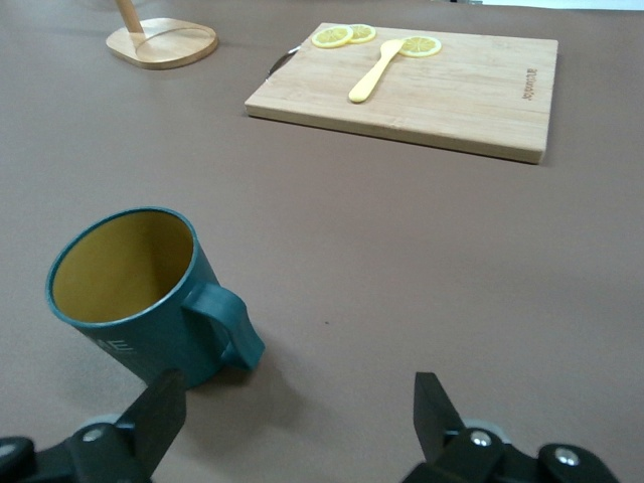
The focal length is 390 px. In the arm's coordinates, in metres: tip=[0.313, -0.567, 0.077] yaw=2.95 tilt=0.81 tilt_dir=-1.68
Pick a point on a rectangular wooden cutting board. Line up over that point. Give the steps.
Rectangular wooden cutting board: at (477, 98)
Spot straight below the gripper: (321, 448)
Offset right in the image ~ 0.175 m
Offset up in the image ~ 0.341 m
Image right, in the arm's axes = (cos(yaw), sin(yaw)) = (cos(2.95), sin(2.95)) = (-0.982, 0.190)
Image up, in the arm's axes = (-sin(yaw), cos(yaw)) = (-0.190, -0.982)
Move = offset right * image right + offset up * image up = 0.175 * (-0.982, 0.190) + 0.341 * (-0.190, -0.982) = (-0.237, -0.302) m
Target = tip + move = (0.313, -0.567) + (-0.237, -0.302) = (0.076, -0.869) m
Distance to move = sqrt((-0.237)**2 + (-0.302)**2) = 0.384 m
Lined up before the move (within 0.02 m)? 0.384 >= 0.02, so no
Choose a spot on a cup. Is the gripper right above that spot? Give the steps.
Cup: at (133, 282)
Spot straight below the gripper: (321, 448)
Offset right in the image ~ -0.123 m
Offset up in the image ~ 0.095 m
Image right, in the arm's axes = (cos(yaw), sin(yaw)) = (cos(2.95), sin(2.95)) = (-0.982, 0.190)
Image up, in the arm's axes = (-sin(yaw), cos(yaw)) = (-0.190, -0.982)
Move = offset right * image right + offset up * image up = -0.123 * (-0.982, 0.190) + 0.095 * (-0.190, -0.982) = (0.103, -0.117) m
Target = tip + move = (0.313, -0.567) + (0.103, -0.117) = (0.416, -0.684) m
Distance to move = sqrt(0.103**2 + (-0.117)**2) = 0.156 m
Lined up (within 0.02 m)? 0.156 >= 0.02, so no
